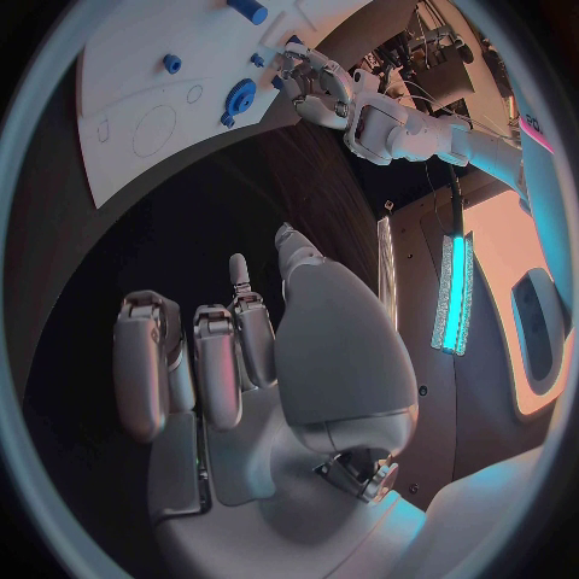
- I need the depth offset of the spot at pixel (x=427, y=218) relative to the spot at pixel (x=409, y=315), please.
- Subtracting the depth of the spot at pixel (x=409, y=315) from that of the spot at pixel (x=427, y=218) gives 1.3 ft.
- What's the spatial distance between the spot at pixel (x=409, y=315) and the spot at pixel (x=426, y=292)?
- The vector from the spot at pixel (x=409, y=315) to the spot at pixel (x=426, y=292) has a length of 1.0 ft.
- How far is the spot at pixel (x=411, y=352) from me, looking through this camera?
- The depth at the spot at pixel (x=411, y=352) is 4.1 ft.
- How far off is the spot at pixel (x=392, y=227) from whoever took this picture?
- The spot at pixel (x=392, y=227) has a depth from the camera of 8.0 ft.
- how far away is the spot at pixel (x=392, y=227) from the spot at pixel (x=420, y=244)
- The spot at pixel (x=420, y=244) and the spot at pixel (x=392, y=227) are 2.5 ft apart.
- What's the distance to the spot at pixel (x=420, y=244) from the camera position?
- The estimated depth of the spot at pixel (x=420, y=244) from the camera is 5.9 ft.
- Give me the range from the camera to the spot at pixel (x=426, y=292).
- Looking through the camera, the spot at pixel (x=426, y=292) is about 4.7 ft away.
